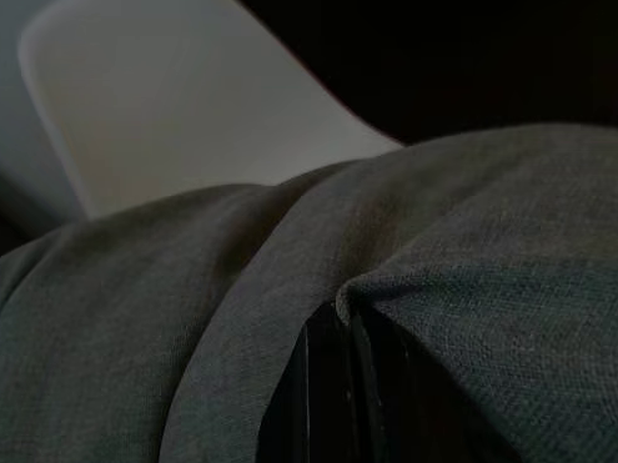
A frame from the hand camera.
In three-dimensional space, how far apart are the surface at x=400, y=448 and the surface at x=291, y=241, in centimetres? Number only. 7.1
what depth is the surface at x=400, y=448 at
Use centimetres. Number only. 6.9
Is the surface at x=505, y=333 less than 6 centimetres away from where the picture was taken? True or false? false
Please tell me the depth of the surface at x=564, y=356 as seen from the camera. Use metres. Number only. 0.083
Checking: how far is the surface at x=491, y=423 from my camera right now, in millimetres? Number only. 87
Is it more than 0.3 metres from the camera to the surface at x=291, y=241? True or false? false
